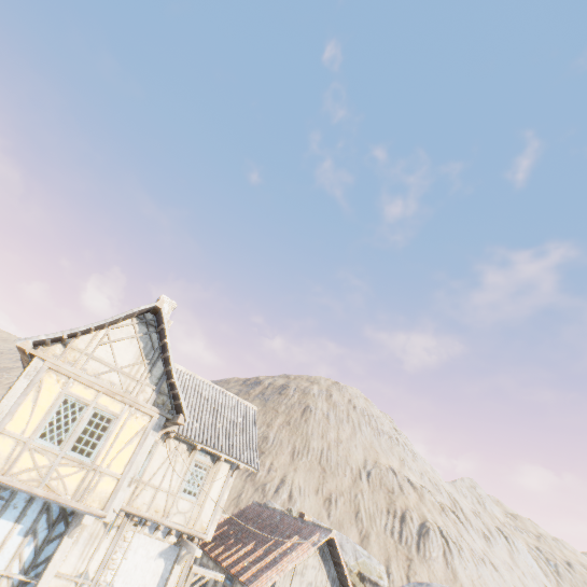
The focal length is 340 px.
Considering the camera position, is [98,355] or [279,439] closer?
[98,355]

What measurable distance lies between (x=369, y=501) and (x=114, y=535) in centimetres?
6107

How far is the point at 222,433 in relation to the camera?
1476cm

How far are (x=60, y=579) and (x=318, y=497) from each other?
56.3m

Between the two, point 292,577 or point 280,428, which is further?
point 280,428

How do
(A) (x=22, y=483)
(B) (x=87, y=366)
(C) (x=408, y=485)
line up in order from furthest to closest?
(C) (x=408, y=485) → (B) (x=87, y=366) → (A) (x=22, y=483)

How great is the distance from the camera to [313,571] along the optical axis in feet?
49.7

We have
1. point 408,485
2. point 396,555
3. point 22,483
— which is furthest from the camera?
point 408,485

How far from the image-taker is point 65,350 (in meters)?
9.54

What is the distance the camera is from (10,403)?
851 cm

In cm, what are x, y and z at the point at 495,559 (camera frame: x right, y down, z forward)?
(3764, 5011, 6367)

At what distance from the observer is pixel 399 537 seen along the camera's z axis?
53.4 metres

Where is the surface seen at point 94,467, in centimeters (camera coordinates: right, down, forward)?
(-560, 493, 905)

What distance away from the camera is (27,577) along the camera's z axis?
28.7ft

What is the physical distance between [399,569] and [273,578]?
46372 millimetres

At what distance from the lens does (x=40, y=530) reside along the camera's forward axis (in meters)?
9.47

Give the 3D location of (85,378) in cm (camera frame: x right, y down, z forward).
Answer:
(-609, 253, 958)

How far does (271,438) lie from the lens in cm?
7209

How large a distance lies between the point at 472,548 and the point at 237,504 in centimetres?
4174

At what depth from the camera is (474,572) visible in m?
52.0

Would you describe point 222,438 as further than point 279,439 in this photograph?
No

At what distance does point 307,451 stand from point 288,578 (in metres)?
59.9

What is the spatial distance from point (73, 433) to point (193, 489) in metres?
6.05
